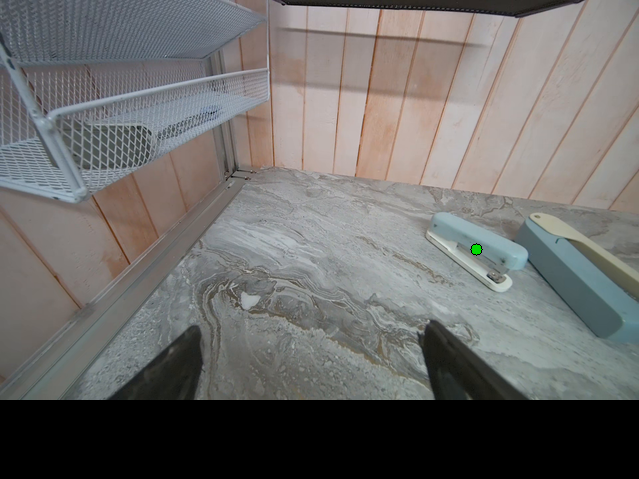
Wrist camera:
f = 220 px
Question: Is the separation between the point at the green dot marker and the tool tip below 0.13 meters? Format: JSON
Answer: {"answer": false}

